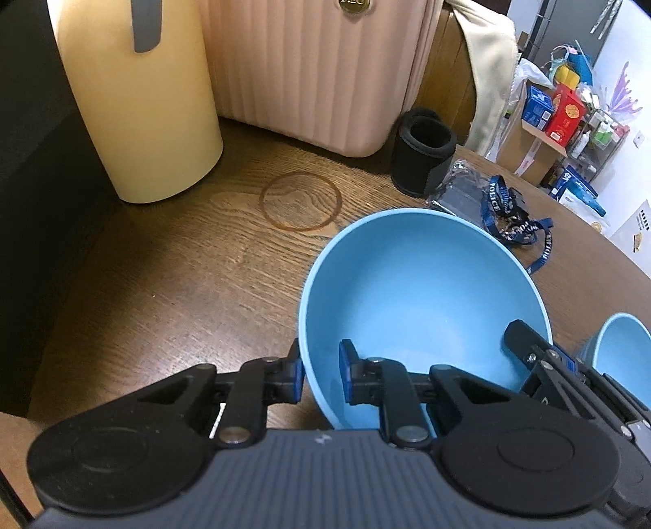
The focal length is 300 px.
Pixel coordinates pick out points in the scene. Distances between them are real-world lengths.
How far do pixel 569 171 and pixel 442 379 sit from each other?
1.856m

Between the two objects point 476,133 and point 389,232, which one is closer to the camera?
point 389,232

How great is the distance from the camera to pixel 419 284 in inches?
7.81

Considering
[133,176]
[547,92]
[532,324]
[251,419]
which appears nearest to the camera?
[251,419]

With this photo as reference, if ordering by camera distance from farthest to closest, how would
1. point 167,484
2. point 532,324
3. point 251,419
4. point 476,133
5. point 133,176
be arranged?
point 476,133
point 133,176
point 532,324
point 251,419
point 167,484

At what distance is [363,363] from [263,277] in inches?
5.89

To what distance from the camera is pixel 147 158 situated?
0.228 m

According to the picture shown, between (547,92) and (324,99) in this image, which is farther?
(547,92)

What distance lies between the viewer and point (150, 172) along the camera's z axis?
24.1 centimetres

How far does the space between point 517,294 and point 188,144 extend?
0.295 metres

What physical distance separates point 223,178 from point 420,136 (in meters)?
0.204

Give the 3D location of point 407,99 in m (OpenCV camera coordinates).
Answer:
(0.082, -0.171, 0.259)

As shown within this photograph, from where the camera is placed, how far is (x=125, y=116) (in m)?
0.183

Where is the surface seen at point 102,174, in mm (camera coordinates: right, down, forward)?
(-217, -95, 228)

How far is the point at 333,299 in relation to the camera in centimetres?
17.0

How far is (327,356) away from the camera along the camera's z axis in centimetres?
15.3

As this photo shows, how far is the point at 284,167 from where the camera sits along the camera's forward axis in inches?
11.93

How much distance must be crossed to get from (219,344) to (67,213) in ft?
0.608

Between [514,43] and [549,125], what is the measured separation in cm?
128.7

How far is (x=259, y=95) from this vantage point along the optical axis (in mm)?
275

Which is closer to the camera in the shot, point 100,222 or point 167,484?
point 167,484

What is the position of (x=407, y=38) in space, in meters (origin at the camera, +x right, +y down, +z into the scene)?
(0.065, -0.184, 0.181)

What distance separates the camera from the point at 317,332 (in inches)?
5.82
